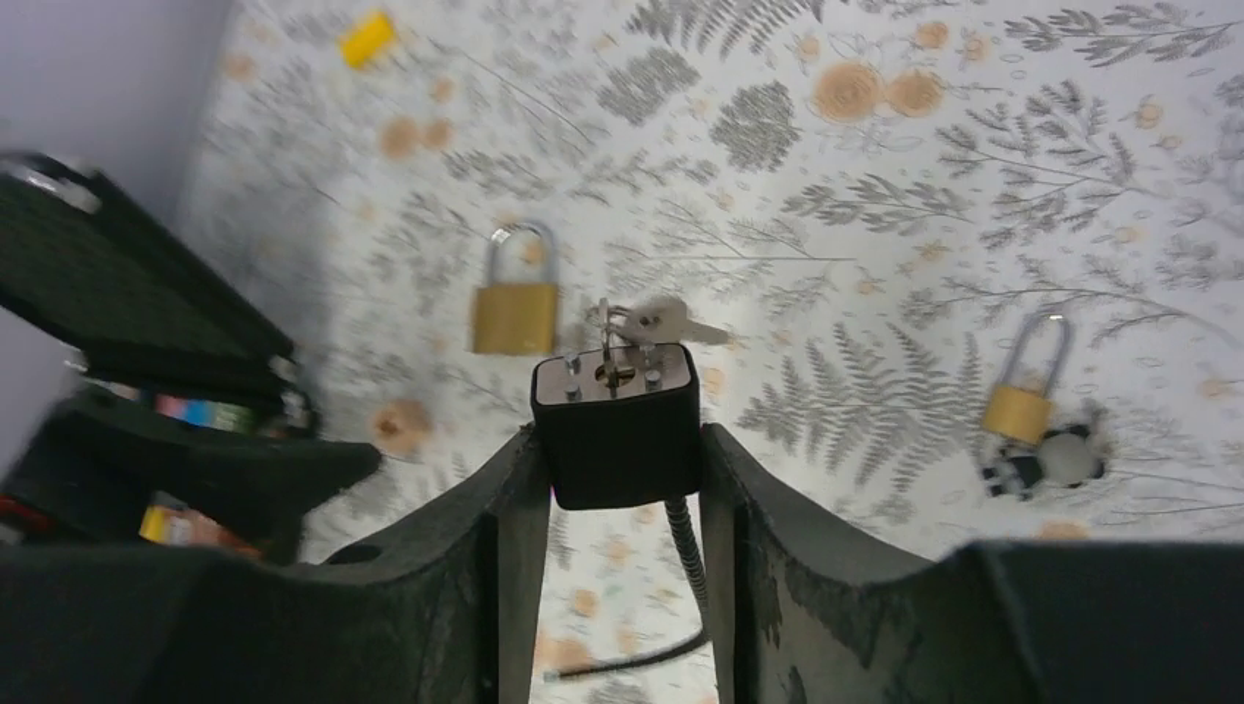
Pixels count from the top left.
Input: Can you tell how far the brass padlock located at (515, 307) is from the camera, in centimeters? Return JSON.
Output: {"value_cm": 45.5}
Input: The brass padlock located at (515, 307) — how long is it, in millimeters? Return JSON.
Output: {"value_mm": 102}
